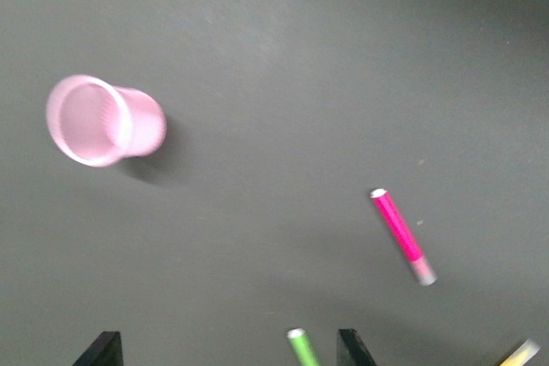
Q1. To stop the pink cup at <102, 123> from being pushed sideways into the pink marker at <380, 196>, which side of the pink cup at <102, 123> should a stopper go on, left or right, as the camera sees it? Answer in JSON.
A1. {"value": "right"}

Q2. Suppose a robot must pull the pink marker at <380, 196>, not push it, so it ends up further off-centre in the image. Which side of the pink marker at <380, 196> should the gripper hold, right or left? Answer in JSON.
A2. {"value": "right"}

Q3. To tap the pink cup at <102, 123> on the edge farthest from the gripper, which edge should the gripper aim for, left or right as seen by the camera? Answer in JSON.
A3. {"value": "left"}

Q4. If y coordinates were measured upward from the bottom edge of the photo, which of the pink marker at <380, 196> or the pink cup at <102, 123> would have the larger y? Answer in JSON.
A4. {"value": "the pink cup"}

